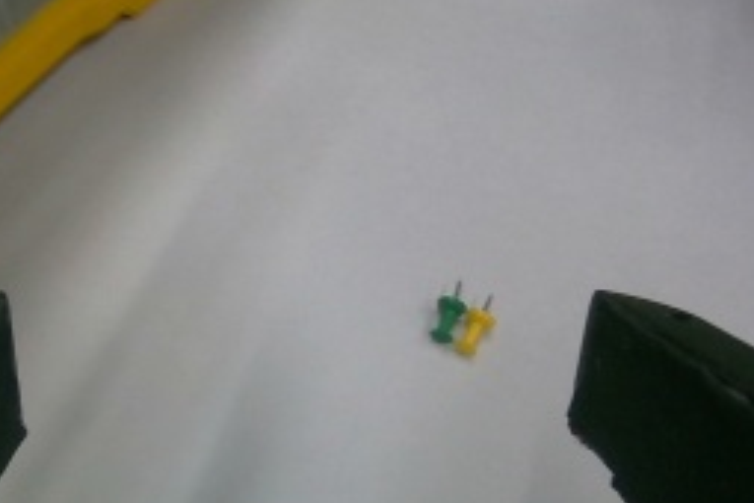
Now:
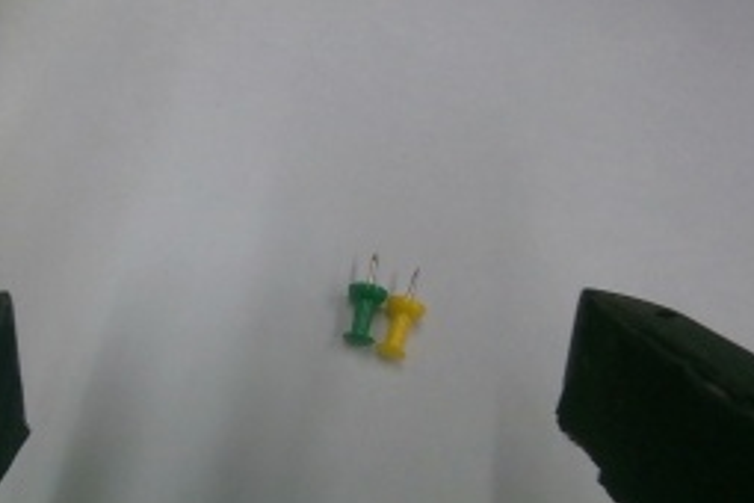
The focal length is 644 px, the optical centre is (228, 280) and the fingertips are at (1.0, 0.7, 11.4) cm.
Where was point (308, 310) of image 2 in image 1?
[403, 317]
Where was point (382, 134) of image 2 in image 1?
[476, 200]
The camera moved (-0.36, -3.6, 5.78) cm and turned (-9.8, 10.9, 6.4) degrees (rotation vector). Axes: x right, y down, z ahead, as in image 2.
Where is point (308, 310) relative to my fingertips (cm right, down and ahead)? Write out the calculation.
In image 1: (403, 317)
Lens distortion: small
Without the rotation = (403, 317) rotated by (9.8, -10.9, -6.4) degrees = (274, 194)
Disparity in y = 194 - 310 = -116 px
Pixels from centre = 194 - 280 = -86 px
Depth = (focal length * move down - pixels from centre * move ahead) / disparity = (644 * (-3.6) - (-86) * 5.78) / (-116) = (-2318.4 - (-497.08)) / (-116) = -1821.32 / (-116) = 15.7 cm
Right of the camera = (x - centre x) * depth / focal length = (308 - 228) * 15.7 / 644 = 2.0 cm
Down from the camera = (y - centre y) * depth / focal length = (310 - 280) * 15.7 / 644 = 0.7 cm
From the fingertips = (right, down, depth) - fingertips = (2.0, 0.7, 15.7) - (1.0, 0.7, 11.4) = (1.0, 0.0, 4.3) cm
Is that point where the fingertips would close? no
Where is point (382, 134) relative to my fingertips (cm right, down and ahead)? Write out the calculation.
In image 1: (476, 200)
Lens distortion: small
Without the rotation = (476, 200) rotated by (9.8, -10.9, -6.4) degrees = (334, 71)
Disparity in y = 71 - 134 = -63 px
Pixels from centre = 71 - 280 = -209 px
Depth = (focal length * move down - pixels from centre * move ahead) / disparity = (644 * (-3.6) - (-209) * 5.78) / (-63) = (-2318.4 - (-1208.02)) / (-63) = -1110.38 / (-63) = 17.6 cm
Right of the camera = (x - centre x) * depth / focal length = (382 - 228) * 17.6 / 644 = 4.2 cm
Down from the camera = (y - centre y) * depth / focal length = (134 - 280) * 17.6 / 644 = -4.0 cm
From the fingertips = (right, down, depth) - fingertips = (4.2, -4.0, 17.6) - (1.0, 0.7, 11.4) = (3.2, -4.7, 6.2) cm
Is that point where the fingertips would close? no
